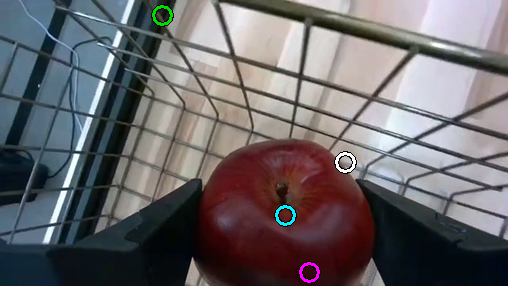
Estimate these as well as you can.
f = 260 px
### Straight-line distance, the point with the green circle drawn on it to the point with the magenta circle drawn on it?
0.212 metres.

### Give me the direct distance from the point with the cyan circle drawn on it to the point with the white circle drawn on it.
0.120 metres.

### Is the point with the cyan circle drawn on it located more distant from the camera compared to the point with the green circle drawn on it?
No.

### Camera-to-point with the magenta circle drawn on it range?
0.073 metres.

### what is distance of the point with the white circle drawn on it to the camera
0.185 metres.

